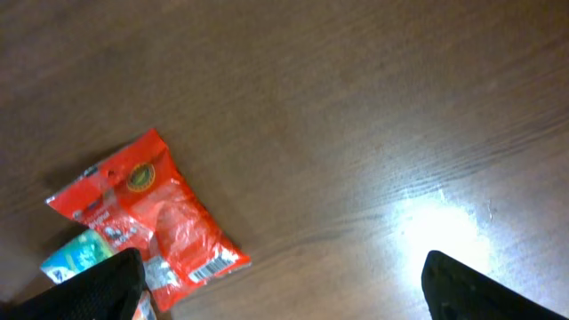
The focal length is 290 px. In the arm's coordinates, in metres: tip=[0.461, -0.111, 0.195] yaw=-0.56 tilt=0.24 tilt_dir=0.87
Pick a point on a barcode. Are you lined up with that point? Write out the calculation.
Barcode: at (214, 267)
Going straight down, the gripper lands at: (276, 156)
Gap right in the picture ≈ -0.061 m
Gap up in the picture ≈ -0.107 m
Picture right, in the arm's axes = (cos(yaw), sin(yaw)) = (cos(-0.56), sin(-0.56)) = (0.847, -0.531)
Picture up, in the arm's axes = (-sin(yaw), cos(yaw)) = (0.531, 0.847)
Move = gap right × picture right + gap up × picture up = -0.061 × (0.847, -0.531) + (-0.107) × (0.531, 0.847) = (-0.108, -0.058) m
New position = tip + move = (0.461, -0.111) + (-0.108, -0.058) = (0.353, -0.169) m
Length of the move = √((-0.108)² + (-0.058)²) = 0.123 m
Lined up (within 0.02 m)? 0.123 ≥ 0.02, so no
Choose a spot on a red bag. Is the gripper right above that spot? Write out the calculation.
Red bag: at (131, 199)
Going straight down, the gripper lands at: (276, 156)
Gap right in the picture ≈ -0.134 m
Gap up in the picture ≈ -0.035 m
Picture right, in the arm's axes = (cos(yaw), sin(yaw)) = (cos(-0.56), sin(-0.56)) = (0.847, -0.531)
Picture up, in the arm's axes = (-sin(yaw), cos(yaw)) = (0.531, 0.847)
Move = gap right × picture right + gap up × picture up = -0.134 × (0.847, -0.531) + (-0.035) × (0.531, 0.847) = (-0.132, 0.042) m
New position = tip + move = (0.461, -0.111) + (-0.132, 0.042) = (0.329, -0.069) m
Length of the move = √((-0.132)² + 0.042²) = 0.139 m
Lined up (within 0.02 m)? 0.139 ≥ 0.02, so no
